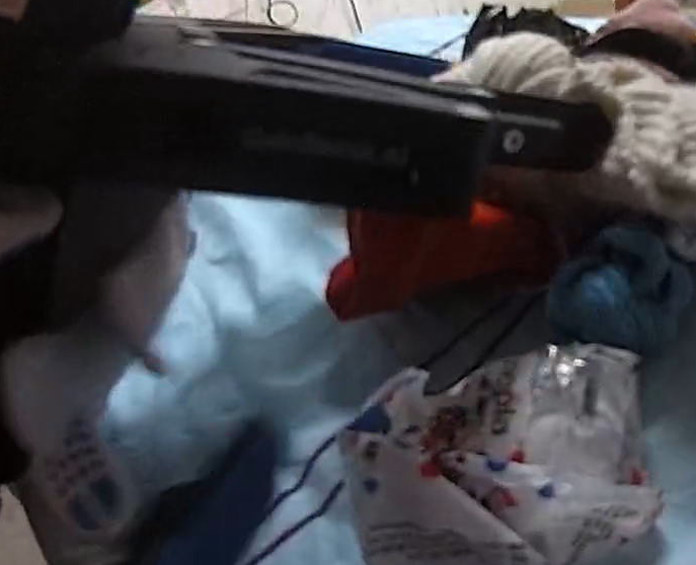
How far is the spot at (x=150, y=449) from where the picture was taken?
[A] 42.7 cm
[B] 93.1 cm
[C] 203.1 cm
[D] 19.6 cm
D

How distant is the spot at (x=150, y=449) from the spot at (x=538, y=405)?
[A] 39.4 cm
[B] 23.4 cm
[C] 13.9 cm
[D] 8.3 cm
C

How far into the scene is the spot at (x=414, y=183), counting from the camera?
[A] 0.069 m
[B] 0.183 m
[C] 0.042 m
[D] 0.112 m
D

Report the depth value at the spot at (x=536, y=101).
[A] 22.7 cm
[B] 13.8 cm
B

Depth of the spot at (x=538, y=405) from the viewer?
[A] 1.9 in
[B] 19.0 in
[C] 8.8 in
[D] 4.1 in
D

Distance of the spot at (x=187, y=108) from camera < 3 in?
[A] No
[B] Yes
A

